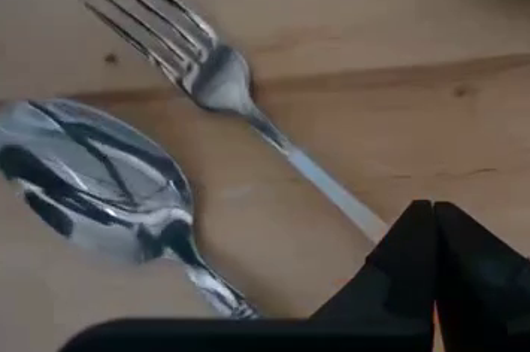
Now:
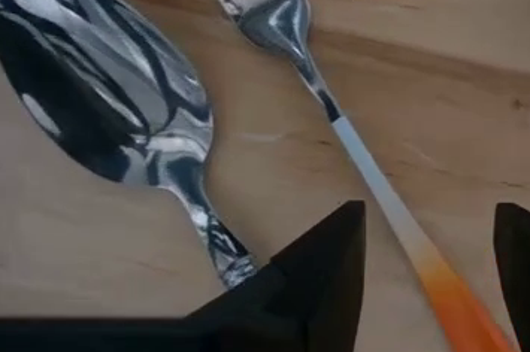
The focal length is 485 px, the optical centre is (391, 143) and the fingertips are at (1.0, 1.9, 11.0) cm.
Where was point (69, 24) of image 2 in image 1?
[55, 140]
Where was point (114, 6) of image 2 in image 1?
[86, 115]
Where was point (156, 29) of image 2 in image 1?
[124, 123]
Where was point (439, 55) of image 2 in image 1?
[371, 71]
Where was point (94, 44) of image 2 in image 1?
[79, 150]
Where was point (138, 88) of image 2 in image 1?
[124, 178]
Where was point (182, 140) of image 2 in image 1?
[168, 210]
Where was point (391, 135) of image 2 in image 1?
[351, 155]
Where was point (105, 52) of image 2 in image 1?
[90, 155]
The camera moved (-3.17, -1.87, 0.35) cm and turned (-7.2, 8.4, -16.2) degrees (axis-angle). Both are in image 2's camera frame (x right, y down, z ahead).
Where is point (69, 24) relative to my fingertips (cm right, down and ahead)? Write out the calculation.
Match in image 1: (55, 140)
Lens distortion: small
With the camera's turn undone = (55, 140) rotated by (7.2, -8.4, 16.2) degrees = (-46, -44)
Shift in x = -46 - 69 = -115 px
Pixels from centre = -46 - 391 = -437 px
Depth = (focal length * move right - pixels from centre * move ahead) / shift = (485 * (-3.17) - (-437) * 0.35) / (-115) = (-1537.45 - (-152.95)) / (-115) = -1384.5 / (-115) = 12.0 cm
Right of the camera: about -8.1 cm
Down from the camera: about -3.0 cm
From the fingertips = (right, down, depth) - fingertips = (-8.1, -3.0, 12.0) - (1.0, 1.9, 11.0) = (-9.1, -4.9, 1.0) cm
If I closed now, would that point be between the fingertips? no
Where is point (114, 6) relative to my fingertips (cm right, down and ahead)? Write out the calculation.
Match in image 1: (86, 115)
Lens distortion: small
With the camera's turn undone = (86, 115) rotated by (7.2, -8.4, 16.2) degrees = (-1, -61)
Shift in x = -1 - 114 = -115 px
Pixels from centre = -1 - 391 = -392 px
Depth = (focal length * move right - pixels from centre * move ahead) / shift = (485 * (-3.17) - (-392) * 0.35) / (-115) = (-1537.45 - (-137.2)) / (-115) = -1400.25 / (-115) = 12.2 cm
Right of the camera = (x - centre x) * depth / focal length = (114 - 391) * 12.2 / 485 = -7.0 cm
Down from the camera = (y - centre y) * depth / focal length = (6 - 143) * 12.2 / 485 = -3.4 cm
From the fingertips = (right, down, depth) - fingertips = (-7.0, -3.4, 12.2) - (1.0, 1.9, 11.0) = (-8.0, -5.3, 1.2) cm
If I closed now, would that point be between the fingertips? no
